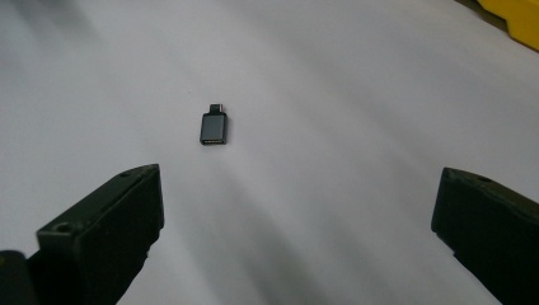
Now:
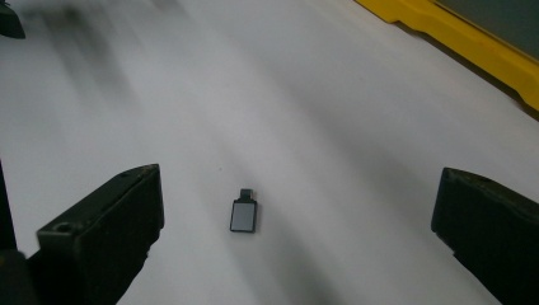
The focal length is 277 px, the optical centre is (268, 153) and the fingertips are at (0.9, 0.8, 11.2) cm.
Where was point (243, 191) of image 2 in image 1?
[212, 106]
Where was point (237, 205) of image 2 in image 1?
[206, 118]
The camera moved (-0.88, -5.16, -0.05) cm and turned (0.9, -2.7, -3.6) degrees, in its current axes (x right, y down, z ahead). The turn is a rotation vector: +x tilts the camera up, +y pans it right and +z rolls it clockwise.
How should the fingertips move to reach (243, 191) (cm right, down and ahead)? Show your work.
Match in image 1: (212, 106)
Lens distortion: small
Without the rotation = (212, 106) rotated by (-0.9, 2.7, 3.6) degrees = (228, 108)
Parallax in y = 108 - 191 = -83 px
Pixels from centre = 108 - 153 = -45 px
Depth = (focal length · move down - pixels from centre · move ahead) / parallax = (277 · (-5.16) - (-45) · (-0.05)) / (-83) = (-1429.32 - 2.25) / (-83) = -1431.57 / (-83) = 17.2 cm
Right of the camera = (x - centre x) · depth / focal length = (243 - 268) · 17.2 / 277 = -1.6 cm
Down from the camera = (y - centre y) · depth / focal length = (191 - 153) · 17.2 / 277 = 2.4 cm
From the fingertips = (right, down, depth) - fingertips = (-1.6, 2.4, 17.2) - (0.9, 0.8, 11.2) = (-2.5, 1.6, 6.0) cm
Between the fingers? no
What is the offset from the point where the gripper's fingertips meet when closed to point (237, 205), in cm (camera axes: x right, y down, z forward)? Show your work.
Match in image 1: (206, 118)
Lens distortion: small
Without the rotation = (206, 118) rotated by (-0.9, 2.7, 3.6) degrees = (222, 119)
Parallax in y = 119 - 205 = -86 px
Pixels from centre = 119 - 153 = -34 px
Depth = (focal length · move down - pixels from centre · move ahead) / parallax = (277 · (-5.16) - (-34) · (-0.05)) / (-86) = (-1429.32 - 1.7) / (-86) = -1431.02 / (-86) = 16.6 cm
Right of the camera = (x - centre x) · depth / focal length = (237 - 268) · 16.6 / 277 = -1.9 cm
Down from the camera = (y - centre y) · depth / focal length = (205 - 153) · 16.6 / 277 = 3.1 cm
From the fingertips = (right, down, depth) - fingertips = (-1.9, 3.1, 16.6) - (0.9, 0.8, 11.2) = (-2.8, 2.3, 5.4) cm
Between the fingers? no
